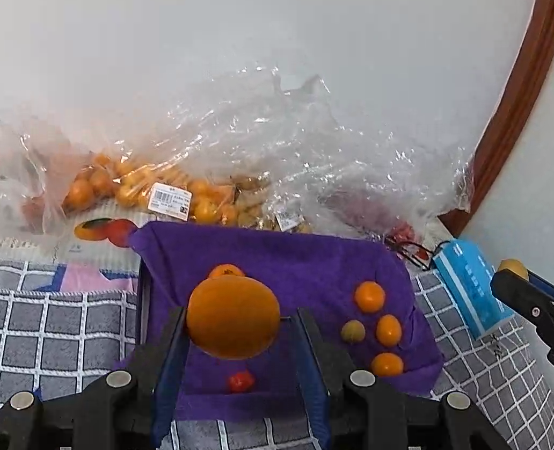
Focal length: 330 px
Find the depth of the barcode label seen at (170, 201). approx. 403 millimeters
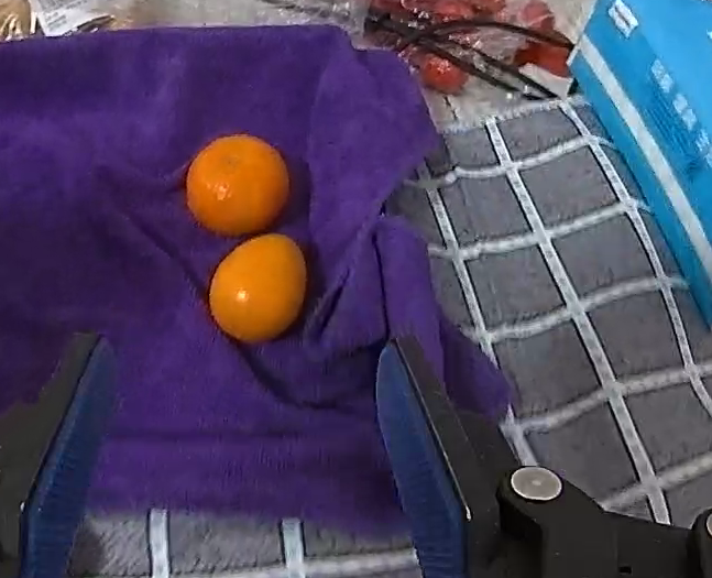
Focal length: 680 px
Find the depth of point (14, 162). approx. 275 millimeters
